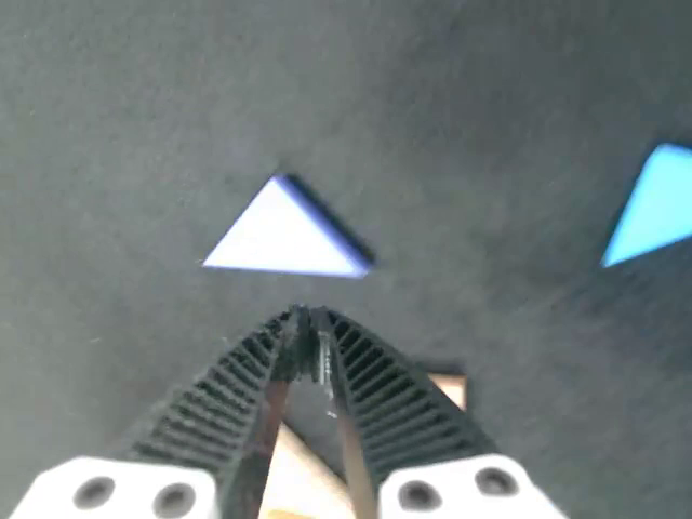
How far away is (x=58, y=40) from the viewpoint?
211mm

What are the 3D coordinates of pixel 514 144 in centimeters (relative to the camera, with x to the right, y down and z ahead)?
(5.6, -3.5, 15.9)

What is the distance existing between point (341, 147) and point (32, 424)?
0.849ft

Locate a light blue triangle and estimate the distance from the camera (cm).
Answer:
(654, 205), 14.2 cm

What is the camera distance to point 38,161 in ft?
0.77

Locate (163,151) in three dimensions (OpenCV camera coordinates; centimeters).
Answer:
(-7.4, -4.3, 20.9)

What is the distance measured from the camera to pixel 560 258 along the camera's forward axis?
16.2 centimetres

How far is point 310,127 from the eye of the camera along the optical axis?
182mm

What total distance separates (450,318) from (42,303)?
217 mm

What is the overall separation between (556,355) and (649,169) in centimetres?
6.7

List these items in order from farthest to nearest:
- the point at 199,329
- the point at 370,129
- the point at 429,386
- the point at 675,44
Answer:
the point at 199,329 > the point at 370,129 > the point at 675,44 > the point at 429,386

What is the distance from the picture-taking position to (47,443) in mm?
293

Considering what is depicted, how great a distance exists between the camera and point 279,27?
0.17 m

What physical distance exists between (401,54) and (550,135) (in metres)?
0.06

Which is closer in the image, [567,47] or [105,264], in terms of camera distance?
[567,47]

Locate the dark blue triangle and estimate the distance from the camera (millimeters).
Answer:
(287, 233), 190 millimeters

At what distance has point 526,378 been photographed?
176 millimetres

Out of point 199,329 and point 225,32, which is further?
point 199,329

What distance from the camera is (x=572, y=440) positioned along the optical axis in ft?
0.58
